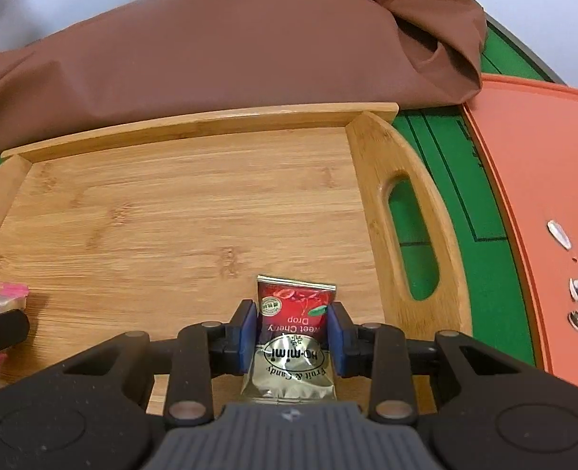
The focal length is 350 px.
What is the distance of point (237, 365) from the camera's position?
0.095 meters

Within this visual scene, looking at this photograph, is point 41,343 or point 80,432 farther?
point 41,343

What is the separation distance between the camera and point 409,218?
0.719 feet

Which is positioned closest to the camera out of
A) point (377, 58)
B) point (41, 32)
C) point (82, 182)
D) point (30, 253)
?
point (30, 253)

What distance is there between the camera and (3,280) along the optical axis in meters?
0.197

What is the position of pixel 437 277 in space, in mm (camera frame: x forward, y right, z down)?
(193, 87, 26)

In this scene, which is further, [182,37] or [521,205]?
[182,37]

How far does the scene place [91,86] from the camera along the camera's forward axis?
0.275 m

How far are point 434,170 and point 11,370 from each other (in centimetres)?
32.7

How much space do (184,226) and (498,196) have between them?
8.60 inches

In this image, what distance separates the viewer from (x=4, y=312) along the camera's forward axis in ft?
0.496

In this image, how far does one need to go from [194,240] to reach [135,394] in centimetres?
14.4

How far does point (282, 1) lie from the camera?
317 mm

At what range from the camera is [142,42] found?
288 millimetres

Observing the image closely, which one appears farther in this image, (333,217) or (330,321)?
(333,217)

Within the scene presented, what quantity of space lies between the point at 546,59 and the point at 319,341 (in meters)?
1.031

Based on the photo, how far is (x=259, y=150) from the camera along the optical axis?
25.3cm

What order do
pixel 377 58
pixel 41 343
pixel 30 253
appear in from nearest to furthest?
pixel 41 343, pixel 30 253, pixel 377 58

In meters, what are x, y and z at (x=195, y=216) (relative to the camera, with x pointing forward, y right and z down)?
(0.220, -0.060, -0.012)

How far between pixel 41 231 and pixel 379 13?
38.1 cm

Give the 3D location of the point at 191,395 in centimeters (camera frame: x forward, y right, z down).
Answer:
(6.3, -1.9, 3.2)

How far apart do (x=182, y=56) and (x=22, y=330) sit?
0.262 meters

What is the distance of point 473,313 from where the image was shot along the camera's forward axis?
0.593 feet
